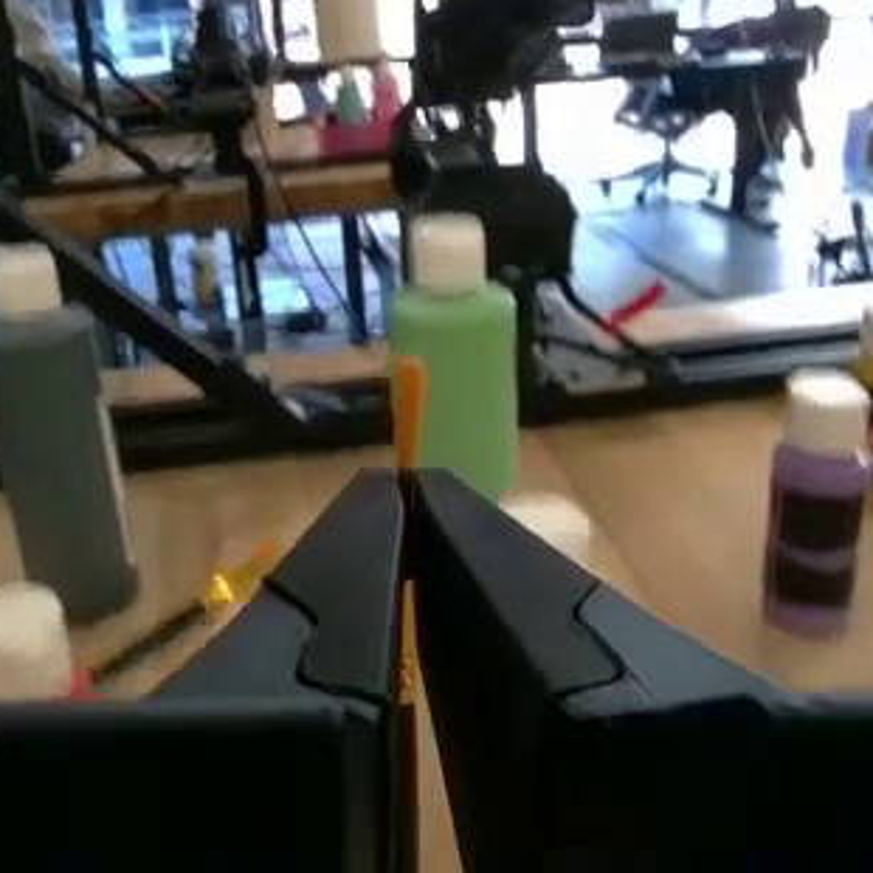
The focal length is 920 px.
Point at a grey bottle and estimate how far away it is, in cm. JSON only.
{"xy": [38, 347], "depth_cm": 35.7}
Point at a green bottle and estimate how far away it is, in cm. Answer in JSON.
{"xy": [449, 308], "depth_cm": 34.5}
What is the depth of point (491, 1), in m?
0.43
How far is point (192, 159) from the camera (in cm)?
158.5
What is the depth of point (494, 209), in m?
0.52
